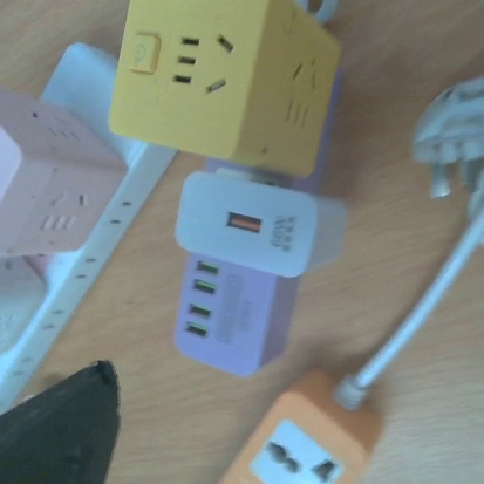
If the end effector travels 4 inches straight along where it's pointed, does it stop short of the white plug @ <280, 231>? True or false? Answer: false
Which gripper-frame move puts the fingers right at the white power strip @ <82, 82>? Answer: left by 4.9 inches, up by 1.4 inches and forward by 7.3 inches
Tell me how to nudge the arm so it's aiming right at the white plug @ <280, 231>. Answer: left by 0.4 inches and up by 0.2 inches
